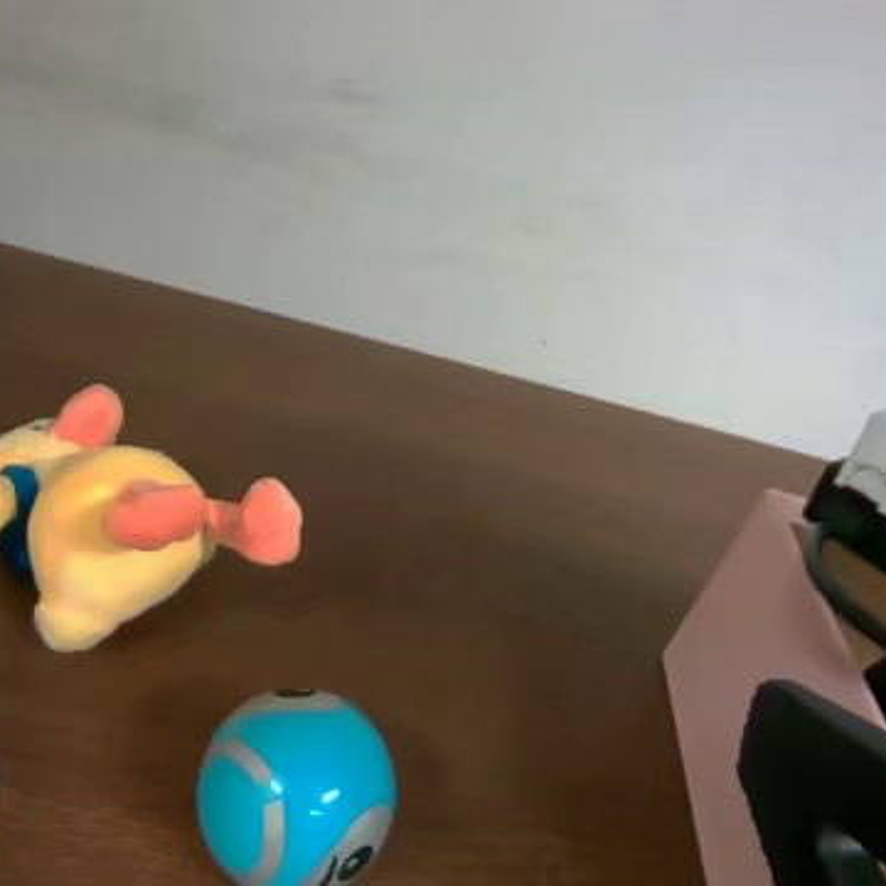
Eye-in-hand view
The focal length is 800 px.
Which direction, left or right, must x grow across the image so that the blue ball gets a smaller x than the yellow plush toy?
left
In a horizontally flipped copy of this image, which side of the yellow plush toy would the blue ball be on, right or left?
left
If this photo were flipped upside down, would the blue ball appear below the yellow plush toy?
no
